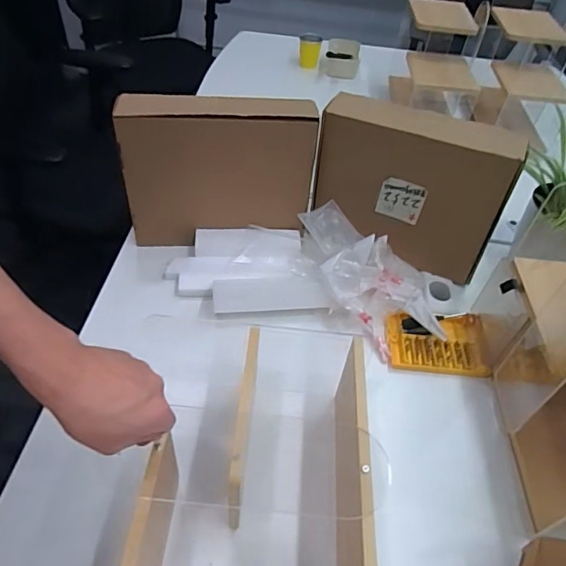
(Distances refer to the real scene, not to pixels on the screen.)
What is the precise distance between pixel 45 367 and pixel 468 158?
2.067ft

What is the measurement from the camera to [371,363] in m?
0.73

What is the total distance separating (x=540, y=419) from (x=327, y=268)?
0.38 m

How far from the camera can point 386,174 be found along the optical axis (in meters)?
0.79

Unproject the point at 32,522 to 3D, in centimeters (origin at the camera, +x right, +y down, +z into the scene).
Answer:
(-28.9, 27.6, 54.4)

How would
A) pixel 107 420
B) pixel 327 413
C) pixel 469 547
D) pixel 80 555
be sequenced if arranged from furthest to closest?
pixel 327 413, pixel 469 547, pixel 80 555, pixel 107 420

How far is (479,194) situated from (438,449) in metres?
0.39

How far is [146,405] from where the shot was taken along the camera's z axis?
0.40 meters

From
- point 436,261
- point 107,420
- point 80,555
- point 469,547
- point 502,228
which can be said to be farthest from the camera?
point 502,228

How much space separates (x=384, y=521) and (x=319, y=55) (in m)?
1.27

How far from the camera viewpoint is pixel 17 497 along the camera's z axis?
1.835ft

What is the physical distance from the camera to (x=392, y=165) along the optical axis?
0.77 metres

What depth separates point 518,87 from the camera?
1087 mm

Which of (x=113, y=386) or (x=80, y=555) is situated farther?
(x=80, y=555)

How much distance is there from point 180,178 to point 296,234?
25.8 cm

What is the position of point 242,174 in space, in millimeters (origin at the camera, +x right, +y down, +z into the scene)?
(-77, -205, 892)

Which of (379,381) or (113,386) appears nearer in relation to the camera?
(113,386)

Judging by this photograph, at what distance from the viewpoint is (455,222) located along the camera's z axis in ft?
2.56

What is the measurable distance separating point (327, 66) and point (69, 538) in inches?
52.80

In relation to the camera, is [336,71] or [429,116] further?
[336,71]

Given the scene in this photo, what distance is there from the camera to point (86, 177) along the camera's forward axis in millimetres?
1380

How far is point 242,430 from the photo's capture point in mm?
643

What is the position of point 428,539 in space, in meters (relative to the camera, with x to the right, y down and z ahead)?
(0.177, 0.313, 0.579)
